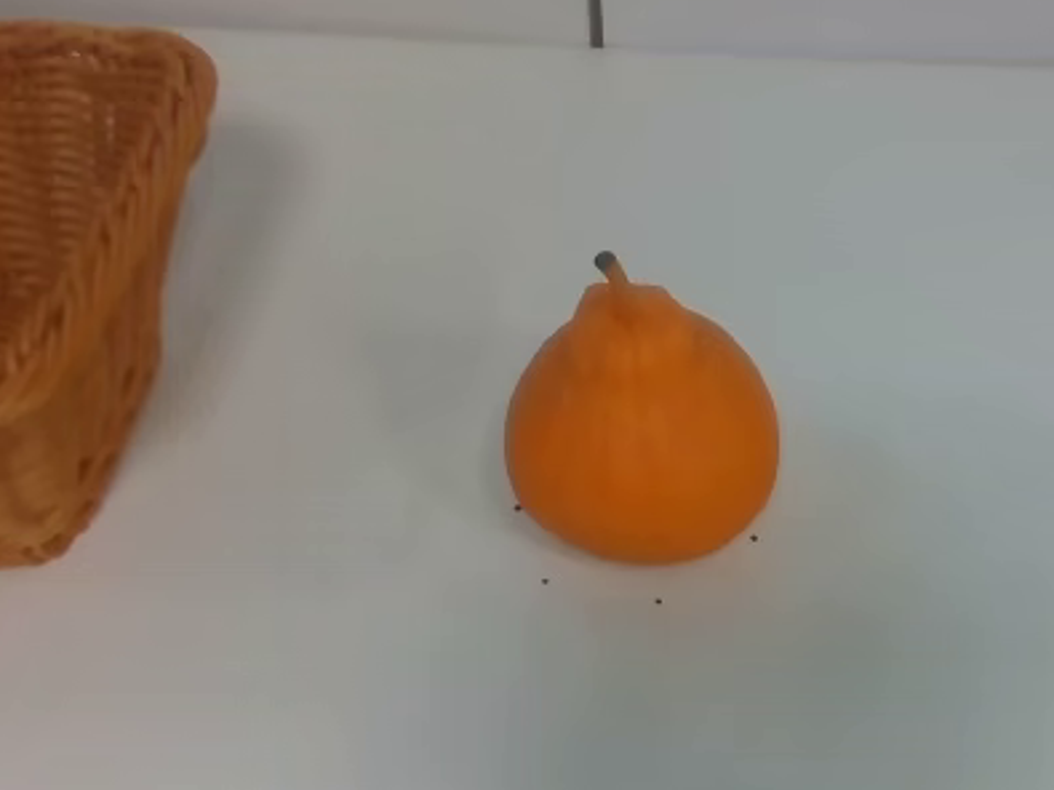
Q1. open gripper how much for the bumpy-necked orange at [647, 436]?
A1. roughly 8.3 cm

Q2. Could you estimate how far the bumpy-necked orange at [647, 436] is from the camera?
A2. Approximately 46.3 cm.

